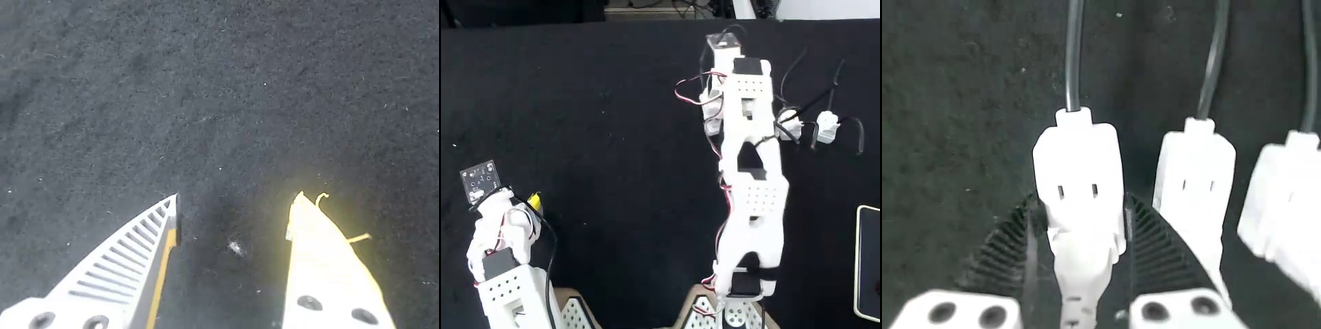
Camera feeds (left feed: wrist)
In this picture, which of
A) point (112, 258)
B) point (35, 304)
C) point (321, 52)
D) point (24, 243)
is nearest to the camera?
point (35, 304)

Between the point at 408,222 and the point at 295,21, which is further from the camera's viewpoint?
the point at 295,21

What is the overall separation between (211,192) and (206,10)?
0.334ft

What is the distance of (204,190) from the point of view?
15.1cm

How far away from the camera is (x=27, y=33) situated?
0.170 metres

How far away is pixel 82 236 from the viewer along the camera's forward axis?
0.147 m

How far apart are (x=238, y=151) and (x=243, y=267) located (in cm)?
5.5

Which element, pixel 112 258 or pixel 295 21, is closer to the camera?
pixel 112 258

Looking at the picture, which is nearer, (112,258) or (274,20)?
(112,258)

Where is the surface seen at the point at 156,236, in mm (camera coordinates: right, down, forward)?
(-20, 27, 110)

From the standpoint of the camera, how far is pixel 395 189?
0.495 feet

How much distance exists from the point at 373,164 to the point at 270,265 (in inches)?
2.78

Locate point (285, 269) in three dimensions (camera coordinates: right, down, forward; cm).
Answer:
(3.4, 5.0, 14.3)

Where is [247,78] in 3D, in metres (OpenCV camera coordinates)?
(0.019, -0.043, 0.164)

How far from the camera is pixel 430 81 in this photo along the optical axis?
16.5cm

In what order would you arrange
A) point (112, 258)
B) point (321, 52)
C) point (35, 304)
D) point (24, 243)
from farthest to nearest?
point (321, 52) → point (24, 243) → point (112, 258) → point (35, 304)

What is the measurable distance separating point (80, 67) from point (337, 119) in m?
0.137

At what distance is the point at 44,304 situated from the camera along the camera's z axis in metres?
0.074

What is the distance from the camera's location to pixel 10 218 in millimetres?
149

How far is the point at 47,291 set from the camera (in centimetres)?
14.1

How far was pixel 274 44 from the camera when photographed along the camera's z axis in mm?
169

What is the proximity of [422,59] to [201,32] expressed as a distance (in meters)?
0.120

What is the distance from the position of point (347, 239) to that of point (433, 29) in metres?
0.128
